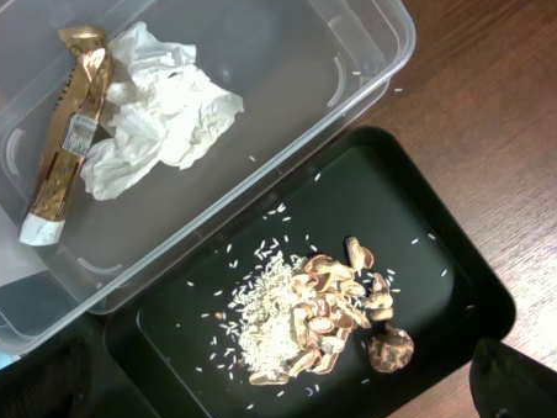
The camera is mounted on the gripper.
Which is closer to where the photo was taken from, the surface at (486, 413) or the surface at (329, 287)?
the surface at (486, 413)
Distance of the surface at (31, 276) from the lens?
300 millimetres
Give me the range from the camera to the surface at (158, 355).
345 millimetres
